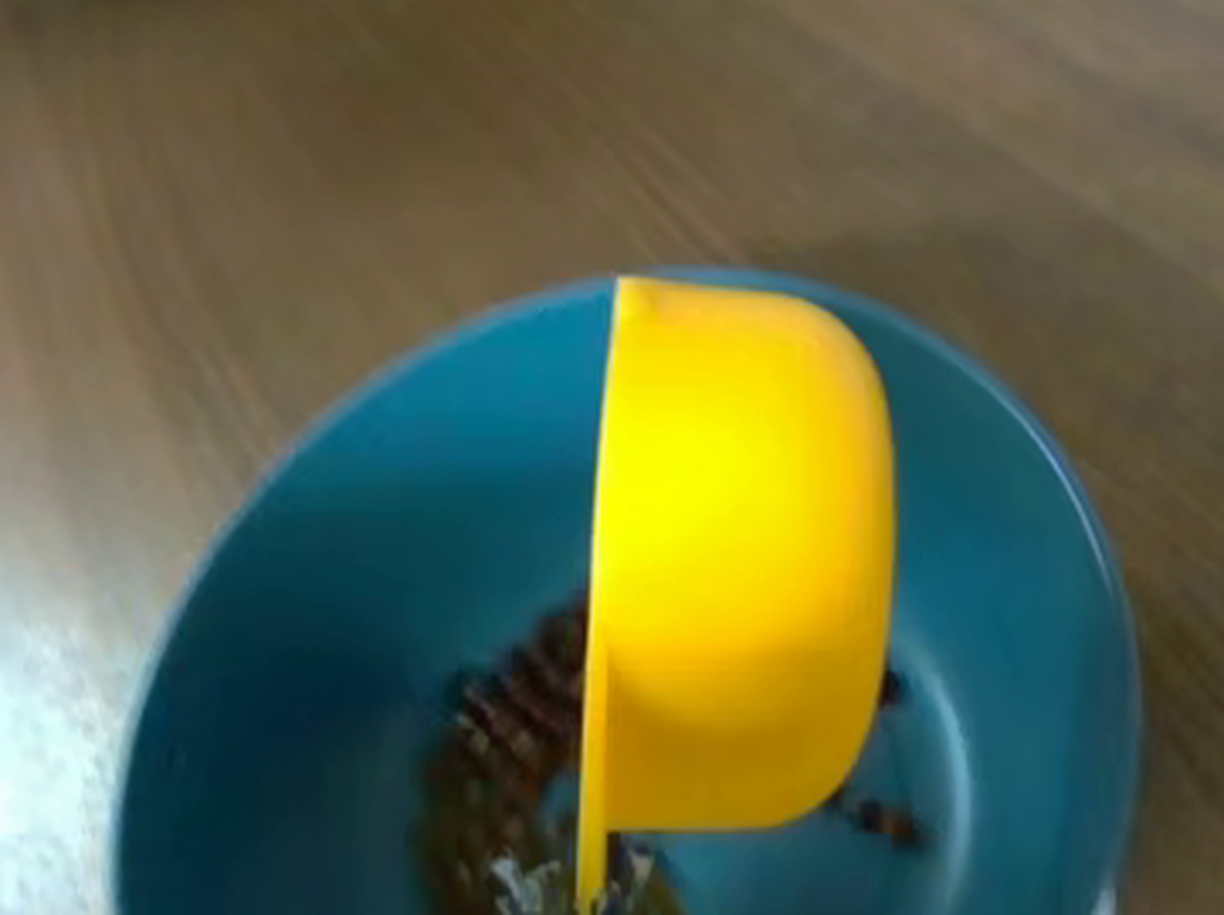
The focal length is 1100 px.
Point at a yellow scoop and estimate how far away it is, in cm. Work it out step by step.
Pixel: (744, 438)
Opposite edges: (728, 829), (756, 294)
Size in pixels = √((756 − 728)² + (829 − 294)²) = 536 px
Real size ≈ 5.6 cm
Depth = focal length × real size ÷ size in pixels = 1100 × 5.6 ÷ 536 = 11.5 cm
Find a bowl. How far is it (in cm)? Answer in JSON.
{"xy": [398, 554], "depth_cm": 24.5}
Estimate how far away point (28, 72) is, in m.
0.61
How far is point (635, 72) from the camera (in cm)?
42.7
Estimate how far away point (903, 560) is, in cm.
21.7
